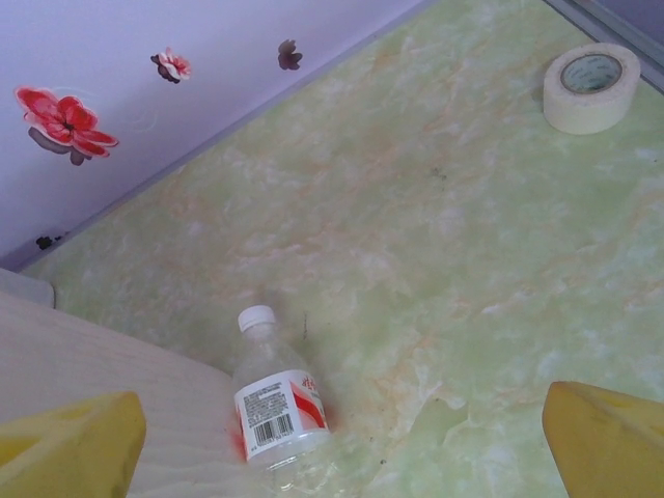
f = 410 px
> If the image gets a direction arrow showing which way the gripper must move to reach the white-capped bottle at pixel <277, 399>, does it point left or right?
Left
> Hit the white tape roll from its right side, as seen in the image: would it move toward the picture's middle?
Yes
> Would a small move of the gripper to the camera's right take it farther from the white cap at pixel <254, 315>?
Yes
> When a scanner sweeps this picture from top to bottom, does it reach the white tape roll earlier than the white-capped bottle at pixel <277, 399>?
Yes
> Bucketing x into two bins where bin 0 is the right half, which does the white tape roll fall in, column 1 or column 0?
Column 0
> If you slide a card upward over the picture from the bottom, which of the white-capped bottle at pixel <277, 399> or the white cap at pixel <254, 315> disappears later?
The white cap
